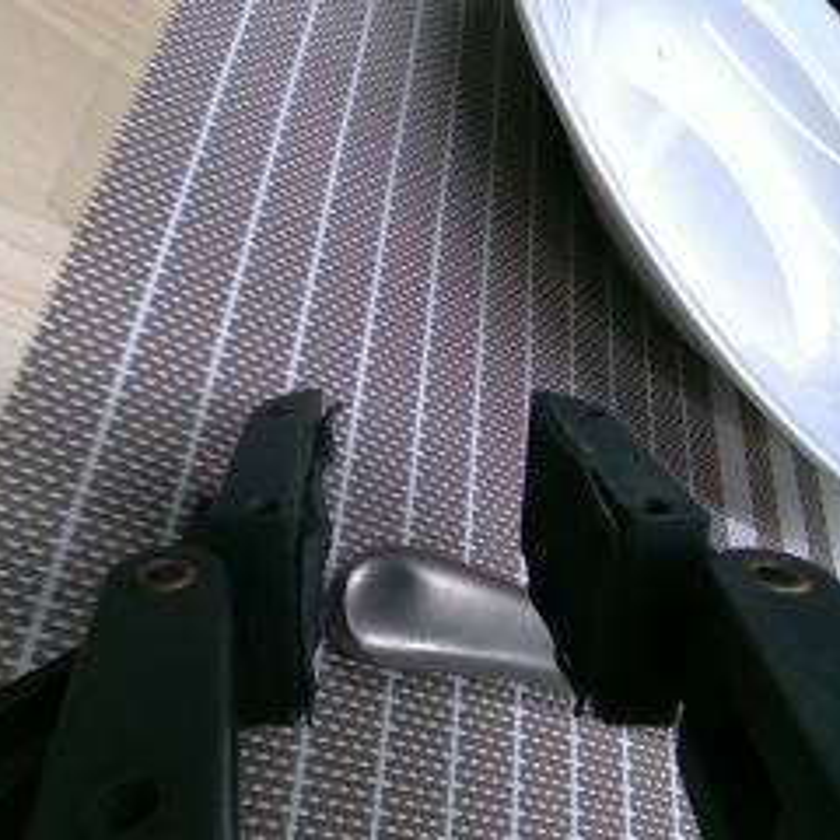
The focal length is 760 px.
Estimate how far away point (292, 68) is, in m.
0.152
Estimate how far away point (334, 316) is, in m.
0.134
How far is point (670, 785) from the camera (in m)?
0.137
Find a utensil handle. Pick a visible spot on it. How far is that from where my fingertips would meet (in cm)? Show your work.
Where the fingertips would meet: at (429, 470), depth: about 11.4 cm
Utensil handle: at (435, 614), depth: about 11.6 cm
Ahead = object depth - fingertip depth = 11.6 - 11.4 = 0.2 cm
Right of the fingertips: about 0.1 cm
Down from the fingertips: about 2.2 cm
Distance = sqrt(ahead^2 + right^2 + down^2) = sqrt(0.2^2 + 0.1^2 + 2.2^2) = 2.2 cm
